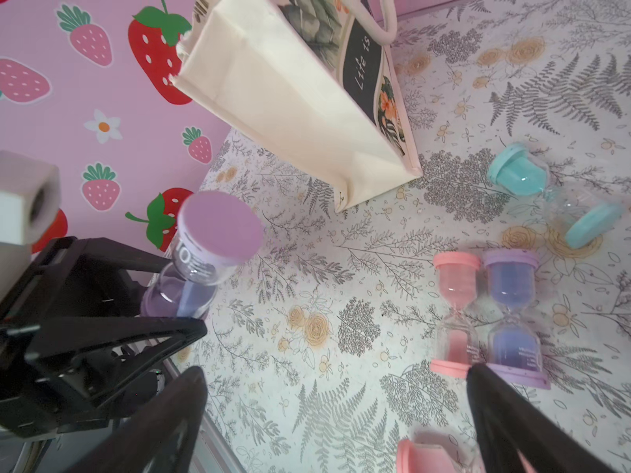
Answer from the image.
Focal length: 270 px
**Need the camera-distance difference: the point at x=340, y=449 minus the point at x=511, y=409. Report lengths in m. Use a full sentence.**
The depth of the point at x=340, y=449 exceeds that of the point at x=511, y=409 by 0.216 m.

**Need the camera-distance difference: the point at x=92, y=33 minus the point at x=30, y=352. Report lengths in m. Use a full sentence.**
The depth of the point at x=92, y=33 exceeds that of the point at x=30, y=352 by 0.438 m.

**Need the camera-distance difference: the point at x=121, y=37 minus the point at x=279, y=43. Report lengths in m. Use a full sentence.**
The depth of the point at x=121, y=37 exceeds that of the point at x=279, y=43 by 0.378 m.

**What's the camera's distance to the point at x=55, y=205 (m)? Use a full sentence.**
Looking through the camera, the point at x=55, y=205 is about 0.147 m away.

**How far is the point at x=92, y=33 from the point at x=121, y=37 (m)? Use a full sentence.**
The actual distance between the point at x=92, y=33 and the point at x=121, y=37 is close to 0.048 m.

